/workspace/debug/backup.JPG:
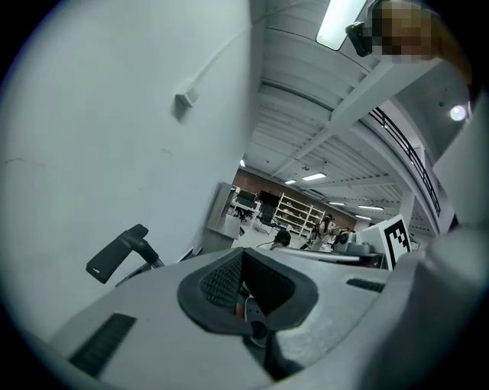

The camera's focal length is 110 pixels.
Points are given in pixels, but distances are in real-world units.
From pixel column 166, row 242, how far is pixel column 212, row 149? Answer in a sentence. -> The distance of pixel column 166, row 242 from pixel column 212, row 149 is about 0.79 m.
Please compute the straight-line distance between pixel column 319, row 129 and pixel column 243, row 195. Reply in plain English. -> Straight-line distance, pixel column 319, row 129 to pixel column 243, row 195: 2.83 m.
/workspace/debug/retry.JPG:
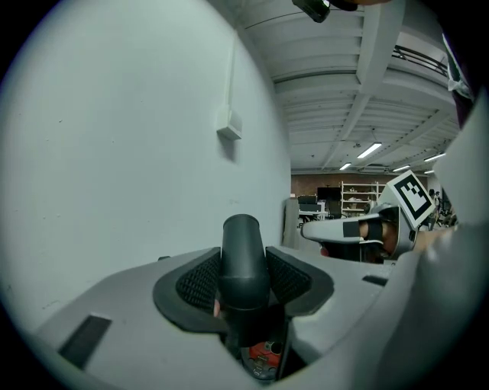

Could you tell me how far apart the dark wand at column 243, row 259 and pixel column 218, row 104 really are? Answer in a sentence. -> Going straight from the dark wand at column 243, row 259 to pixel column 218, row 104 covers 0.42 m.
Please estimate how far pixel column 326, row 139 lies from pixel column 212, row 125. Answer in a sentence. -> As the crow flies, pixel column 326, row 139 to pixel column 212, row 125 is 3.28 m.
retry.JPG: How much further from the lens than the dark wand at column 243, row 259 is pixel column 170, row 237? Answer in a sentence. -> The front-to-back separation from the dark wand at column 243, row 259 back to pixel column 170, row 237 is 0.11 m.
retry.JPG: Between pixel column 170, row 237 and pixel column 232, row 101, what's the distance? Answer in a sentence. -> Between pixel column 170, row 237 and pixel column 232, row 101, the distance is 0.50 m.
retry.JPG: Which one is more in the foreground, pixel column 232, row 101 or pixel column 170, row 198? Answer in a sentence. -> Weighing pixel column 232, row 101 against pixel column 170, row 198 for camera distance, the nearer is pixel column 170, row 198.
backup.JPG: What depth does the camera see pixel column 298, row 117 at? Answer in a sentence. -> The camera is separated from pixel column 298, row 117 by 1.66 m.
